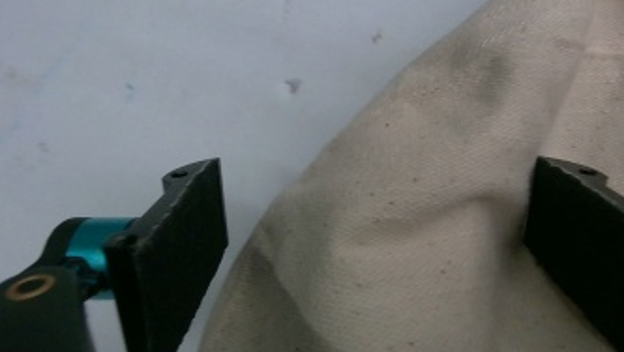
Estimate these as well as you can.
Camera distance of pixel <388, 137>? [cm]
~8.8 cm

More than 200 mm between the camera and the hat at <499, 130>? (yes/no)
No

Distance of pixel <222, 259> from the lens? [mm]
~99 mm

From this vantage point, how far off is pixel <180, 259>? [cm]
~7.9 cm

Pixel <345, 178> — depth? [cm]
~8.6 cm

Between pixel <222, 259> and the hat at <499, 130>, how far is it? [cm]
~7.0 cm

